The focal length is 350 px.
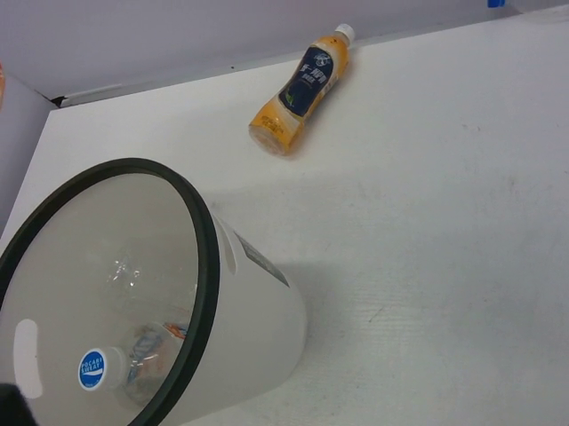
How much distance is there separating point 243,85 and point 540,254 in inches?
14.65

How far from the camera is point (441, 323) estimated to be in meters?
0.340

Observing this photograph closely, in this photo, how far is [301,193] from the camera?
15.98 inches

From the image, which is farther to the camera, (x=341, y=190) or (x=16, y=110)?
(x=16, y=110)

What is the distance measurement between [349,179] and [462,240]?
130mm

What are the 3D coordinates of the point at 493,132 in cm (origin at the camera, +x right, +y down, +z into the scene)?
(20.9, -7.8, 34.2)

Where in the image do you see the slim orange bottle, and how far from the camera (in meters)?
(302, 89), 0.350 meters

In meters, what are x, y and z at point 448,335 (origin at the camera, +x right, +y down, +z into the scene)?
(0.158, 0.119, 0.331)

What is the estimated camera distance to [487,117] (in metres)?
0.345

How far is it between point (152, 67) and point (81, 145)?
0.165m

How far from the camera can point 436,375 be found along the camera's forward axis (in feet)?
1.040

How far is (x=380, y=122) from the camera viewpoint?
380mm

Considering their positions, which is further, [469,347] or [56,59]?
[56,59]

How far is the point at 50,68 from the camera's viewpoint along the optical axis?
566 millimetres

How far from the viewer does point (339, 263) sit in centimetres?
38.6

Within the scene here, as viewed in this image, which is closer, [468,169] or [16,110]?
[468,169]

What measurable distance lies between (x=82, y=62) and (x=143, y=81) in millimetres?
132

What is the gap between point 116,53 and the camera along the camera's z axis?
0.519 meters
